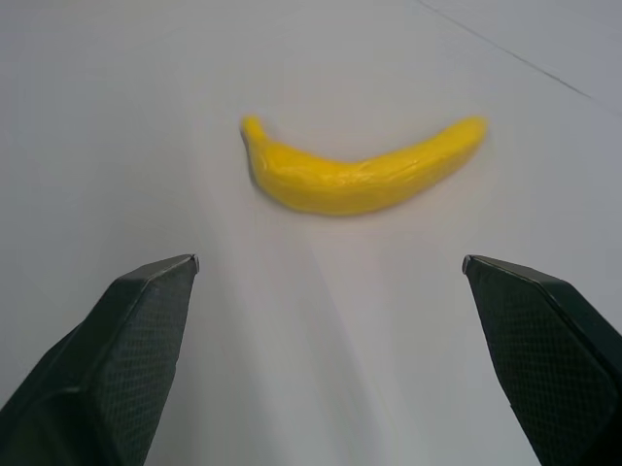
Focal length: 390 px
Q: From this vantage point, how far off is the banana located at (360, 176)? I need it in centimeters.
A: The banana located at (360, 176) has a depth from the camera of 20.3 cm.
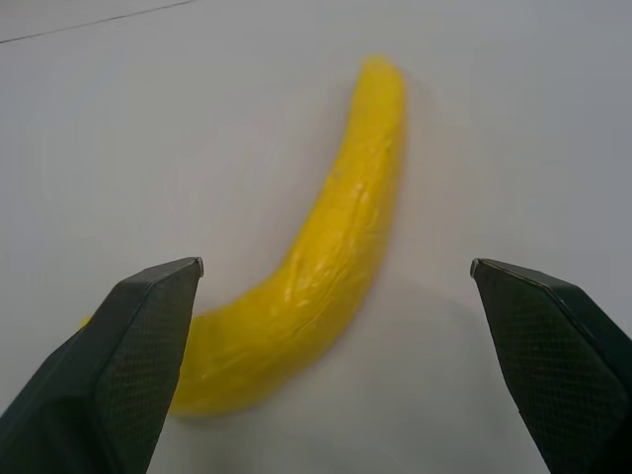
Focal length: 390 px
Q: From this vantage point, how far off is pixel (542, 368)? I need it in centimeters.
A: Pixel (542, 368) has a depth from the camera of 7.1 cm.
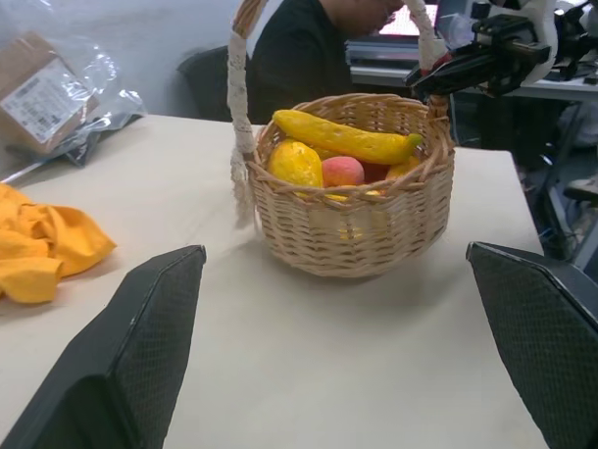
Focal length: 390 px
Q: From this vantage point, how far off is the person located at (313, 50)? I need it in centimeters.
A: The person located at (313, 50) has a depth from the camera of 98.4 cm.
